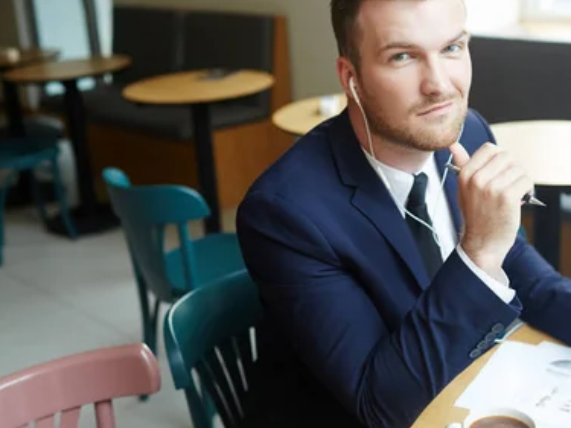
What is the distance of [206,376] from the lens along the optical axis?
1.55m

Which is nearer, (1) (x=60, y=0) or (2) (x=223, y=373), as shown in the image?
(2) (x=223, y=373)

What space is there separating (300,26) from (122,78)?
158 cm

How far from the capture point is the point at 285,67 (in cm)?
474

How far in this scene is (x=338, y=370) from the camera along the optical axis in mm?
1181

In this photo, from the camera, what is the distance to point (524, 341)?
1.35 metres

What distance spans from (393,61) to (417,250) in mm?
307

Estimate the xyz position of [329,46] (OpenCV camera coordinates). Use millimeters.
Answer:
(230, -871, 4458)

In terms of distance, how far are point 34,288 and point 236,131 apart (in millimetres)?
1319

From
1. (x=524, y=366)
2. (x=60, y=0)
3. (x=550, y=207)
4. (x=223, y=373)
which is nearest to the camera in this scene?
(x=524, y=366)

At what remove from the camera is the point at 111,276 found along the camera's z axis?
3.95 metres

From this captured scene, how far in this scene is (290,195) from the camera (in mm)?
1282

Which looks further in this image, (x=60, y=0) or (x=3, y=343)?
(x=60, y=0)

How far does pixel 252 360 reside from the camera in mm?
1634

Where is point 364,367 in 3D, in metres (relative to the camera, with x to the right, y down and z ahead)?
(0.11, 0.21, 1.18)

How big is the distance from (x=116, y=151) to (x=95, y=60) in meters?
0.58

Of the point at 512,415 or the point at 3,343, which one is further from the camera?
the point at 3,343

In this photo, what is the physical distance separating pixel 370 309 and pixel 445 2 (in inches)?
17.9

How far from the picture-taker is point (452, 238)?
144 cm

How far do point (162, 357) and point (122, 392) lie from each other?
1.78m

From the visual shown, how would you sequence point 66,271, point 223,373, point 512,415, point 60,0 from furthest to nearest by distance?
point 60,0 > point 66,271 > point 223,373 > point 512,415

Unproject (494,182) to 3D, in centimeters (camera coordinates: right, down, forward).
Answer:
(27, -4, 111)

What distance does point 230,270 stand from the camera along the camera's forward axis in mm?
2723
